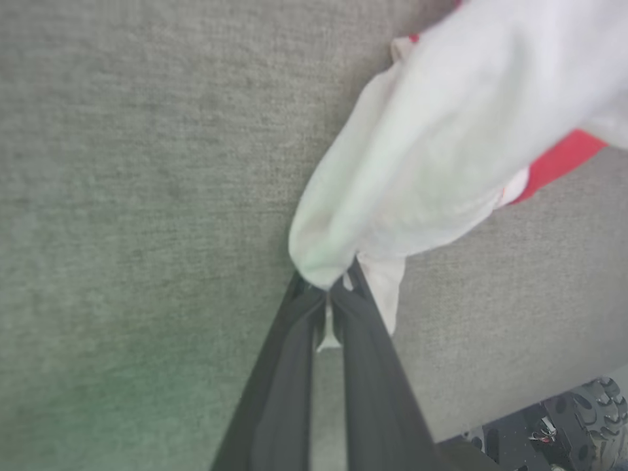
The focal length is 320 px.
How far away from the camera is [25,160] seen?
75 millimetres

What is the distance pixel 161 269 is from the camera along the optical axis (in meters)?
0.086

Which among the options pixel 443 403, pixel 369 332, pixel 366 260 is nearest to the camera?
pixel 369 332

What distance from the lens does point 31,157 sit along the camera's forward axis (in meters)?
0.075

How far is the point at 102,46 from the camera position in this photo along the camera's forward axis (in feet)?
0.249

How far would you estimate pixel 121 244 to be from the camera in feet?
0.271

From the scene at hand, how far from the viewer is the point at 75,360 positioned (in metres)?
0.084

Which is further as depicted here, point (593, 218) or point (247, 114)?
point (593, 218)

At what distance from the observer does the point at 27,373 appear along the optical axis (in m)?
0.081

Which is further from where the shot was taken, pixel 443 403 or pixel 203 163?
pixel 443 403

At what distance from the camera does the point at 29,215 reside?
7.7 cm

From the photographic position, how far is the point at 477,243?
0.114 m

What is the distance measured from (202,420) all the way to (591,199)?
0.173 metres

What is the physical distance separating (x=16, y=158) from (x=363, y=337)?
8.7 cm

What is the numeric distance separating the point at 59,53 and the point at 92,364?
7.5cm

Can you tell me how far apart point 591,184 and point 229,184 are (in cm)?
14.9

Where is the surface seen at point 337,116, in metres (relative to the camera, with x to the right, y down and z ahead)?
(0.007, -0.035, 0.093)

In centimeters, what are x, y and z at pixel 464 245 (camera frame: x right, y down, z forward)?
(5.5, 0.4, 11.3)

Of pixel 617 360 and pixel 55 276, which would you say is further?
pixel 617 360

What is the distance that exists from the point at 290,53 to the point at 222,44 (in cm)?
1.8

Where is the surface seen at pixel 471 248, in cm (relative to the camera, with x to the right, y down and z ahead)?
(5.8, 0.5, 11.4)

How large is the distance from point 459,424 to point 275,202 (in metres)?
0.123

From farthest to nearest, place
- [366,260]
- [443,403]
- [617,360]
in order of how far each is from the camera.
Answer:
[617,360]
[443,403]
[366,260]
